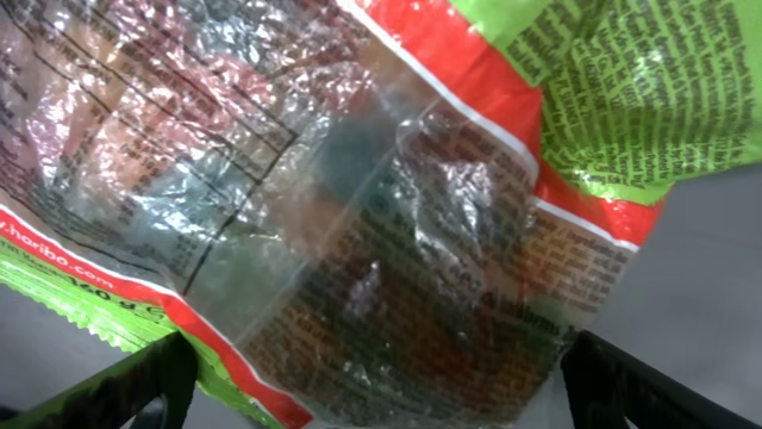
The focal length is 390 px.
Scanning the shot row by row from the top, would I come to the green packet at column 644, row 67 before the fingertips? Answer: Yes
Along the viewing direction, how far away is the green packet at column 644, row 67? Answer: 6.8 cm
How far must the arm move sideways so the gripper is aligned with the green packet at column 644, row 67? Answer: Right: 4.8 cm
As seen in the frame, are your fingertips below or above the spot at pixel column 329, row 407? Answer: Above
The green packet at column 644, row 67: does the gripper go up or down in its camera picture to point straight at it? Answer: Up
